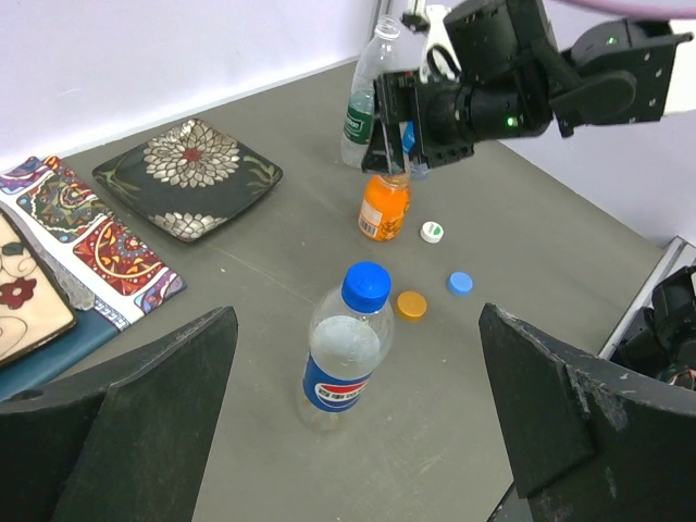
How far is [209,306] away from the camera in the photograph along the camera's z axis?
1.643ft

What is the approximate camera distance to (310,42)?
84.5cm

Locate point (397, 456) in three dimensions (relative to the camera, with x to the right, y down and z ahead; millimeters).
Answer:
(45, 199, 433)

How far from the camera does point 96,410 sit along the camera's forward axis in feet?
0.24

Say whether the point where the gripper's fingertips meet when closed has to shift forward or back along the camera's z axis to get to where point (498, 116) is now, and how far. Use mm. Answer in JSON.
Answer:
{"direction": "forward", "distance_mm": 210}

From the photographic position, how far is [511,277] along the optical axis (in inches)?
24.05

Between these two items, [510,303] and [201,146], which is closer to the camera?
[510,303]

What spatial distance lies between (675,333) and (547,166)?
428 mm

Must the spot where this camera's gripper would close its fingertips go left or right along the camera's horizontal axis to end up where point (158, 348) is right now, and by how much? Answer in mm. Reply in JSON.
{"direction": "left", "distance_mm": 49}

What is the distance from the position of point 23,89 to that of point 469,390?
0.68 meters

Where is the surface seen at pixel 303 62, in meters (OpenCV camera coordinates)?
(-0.102, -0.408, 0.867)

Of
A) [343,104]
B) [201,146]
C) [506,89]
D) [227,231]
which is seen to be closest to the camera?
[506,89]

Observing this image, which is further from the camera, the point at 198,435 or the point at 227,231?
the point at 227,231

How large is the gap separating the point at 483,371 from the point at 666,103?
32.8 cm

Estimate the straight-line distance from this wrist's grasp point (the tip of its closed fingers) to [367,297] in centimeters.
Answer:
11.3

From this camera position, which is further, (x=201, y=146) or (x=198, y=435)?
(x=201, y=146)

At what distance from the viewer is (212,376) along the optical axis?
0.13 meters

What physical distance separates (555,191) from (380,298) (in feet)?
2.02

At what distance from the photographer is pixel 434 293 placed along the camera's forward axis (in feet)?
1.87

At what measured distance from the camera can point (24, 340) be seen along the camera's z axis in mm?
421

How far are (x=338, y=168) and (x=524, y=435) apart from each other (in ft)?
2.04

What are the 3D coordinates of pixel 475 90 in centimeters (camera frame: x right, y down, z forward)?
(10.7, -14.9, 36.9)

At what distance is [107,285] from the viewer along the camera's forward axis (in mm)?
490

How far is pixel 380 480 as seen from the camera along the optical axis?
41.7cm

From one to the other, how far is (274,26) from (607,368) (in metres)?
0.83

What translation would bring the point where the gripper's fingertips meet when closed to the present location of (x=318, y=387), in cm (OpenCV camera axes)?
(-3.1, 8.6, 20.5)

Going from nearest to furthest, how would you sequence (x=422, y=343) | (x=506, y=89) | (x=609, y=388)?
(x=609, y=388) < (x=506, y=89) < (x=422, y=343)
